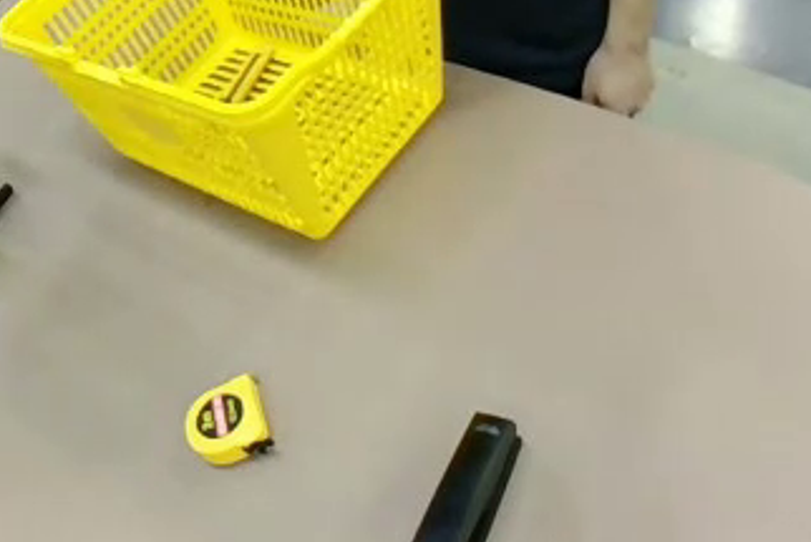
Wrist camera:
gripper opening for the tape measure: 5.8 centimetres.
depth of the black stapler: 54.2 centimetres.
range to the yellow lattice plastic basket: 94.4 centimetres.
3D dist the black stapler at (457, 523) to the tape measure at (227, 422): 19.4 centimetres.
